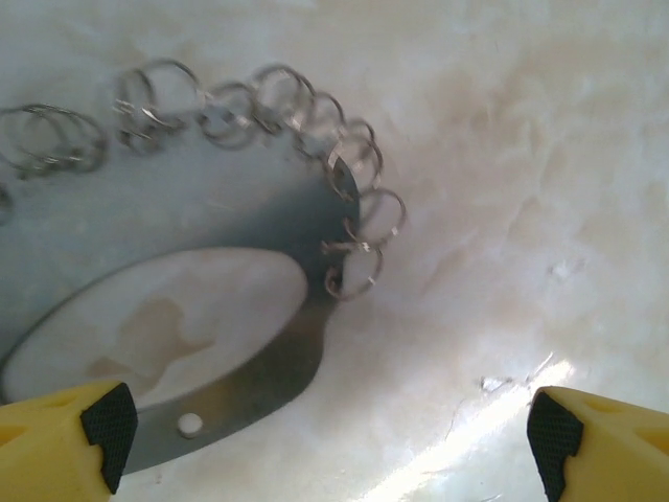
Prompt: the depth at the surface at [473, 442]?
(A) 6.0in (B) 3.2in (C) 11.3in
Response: A

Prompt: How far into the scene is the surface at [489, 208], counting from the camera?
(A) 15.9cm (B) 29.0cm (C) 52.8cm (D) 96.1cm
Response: A

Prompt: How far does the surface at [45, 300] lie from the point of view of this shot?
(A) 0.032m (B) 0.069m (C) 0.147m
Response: C

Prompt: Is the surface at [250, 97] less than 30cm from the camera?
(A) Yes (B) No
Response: A

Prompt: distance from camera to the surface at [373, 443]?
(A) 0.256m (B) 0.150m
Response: B

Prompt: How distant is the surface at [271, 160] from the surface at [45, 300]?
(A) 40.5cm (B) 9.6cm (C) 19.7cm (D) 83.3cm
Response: B

